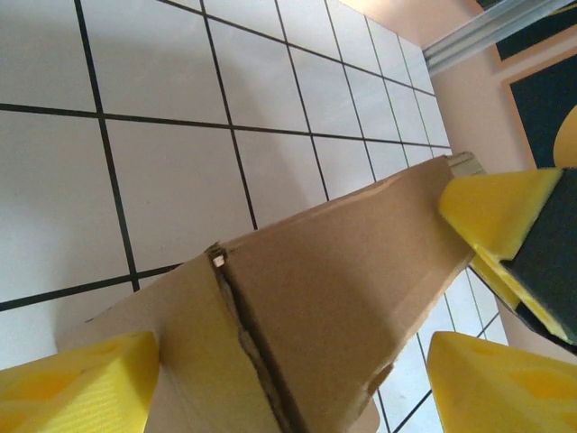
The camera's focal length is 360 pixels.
Where's the paper box at x=343, y=271 relative to the claw, left or right?
[1] left
[2] right
2
Work out whether, in its camera frame, the gripper shifts up or down to point straight at the paper box at x=343, y=271.
[1] down
[2] up
2
